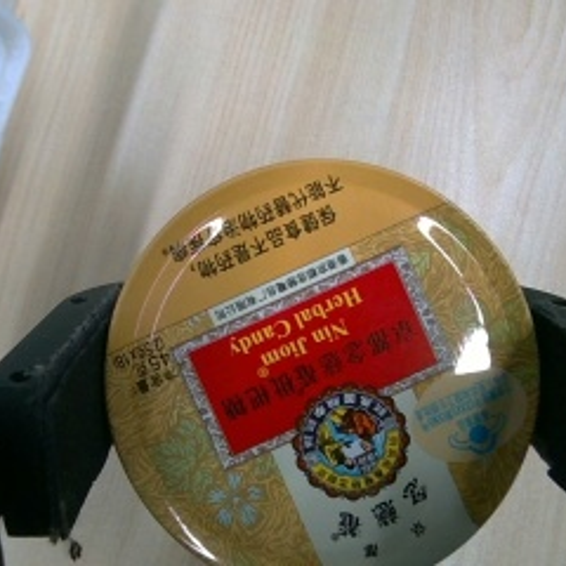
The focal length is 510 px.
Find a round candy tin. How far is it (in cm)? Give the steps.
Location: (324, 354)
Opposite edges: (107, 362), (536, 362)
Size in the image = 536 - 107 = 429 px
Actual size: about 6.5 cm
Depth = focal length * actual size / size in the image = 510 * 6.5 / 429 = 7.7 cm
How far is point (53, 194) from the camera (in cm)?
15.9
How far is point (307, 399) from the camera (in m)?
0.075
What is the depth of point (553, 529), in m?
0.153
